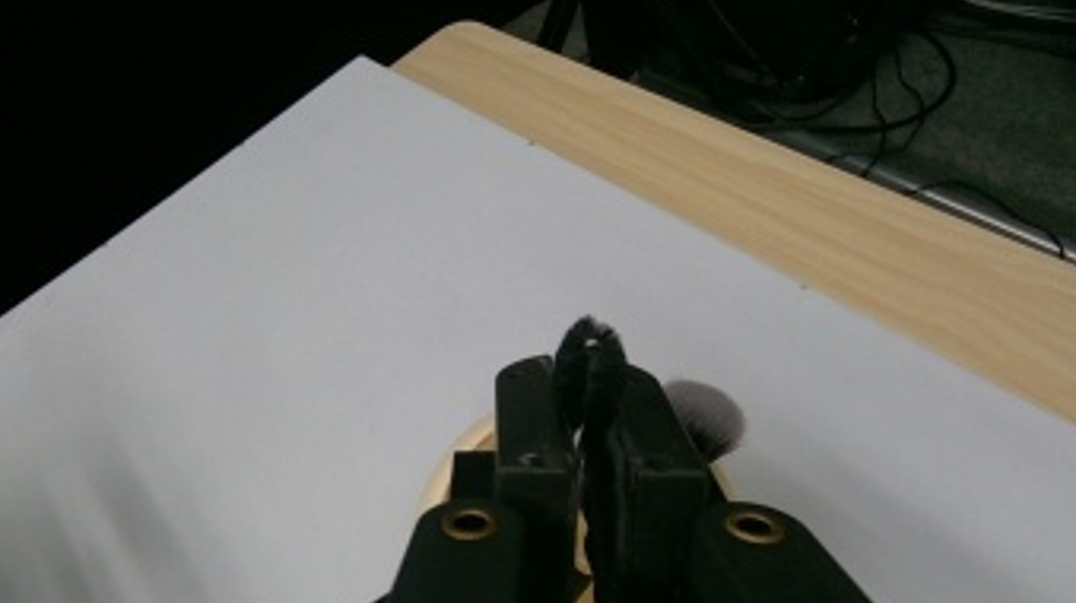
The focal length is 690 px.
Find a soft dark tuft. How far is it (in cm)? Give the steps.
Location: (709, 414)
Edge pixels: (685, 378), (733, 449)
Apparent span = sqrt((733 - 685)^2 + (449 - 378)^2) = 86 px
Physical span: about 2.3 cm
Distance = focal length * physical span / apparent span = 690 * 2.3 / 86 = 18.5 cm
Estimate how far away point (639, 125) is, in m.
0.47
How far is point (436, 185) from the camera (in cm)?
44.8
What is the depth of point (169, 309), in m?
0.45
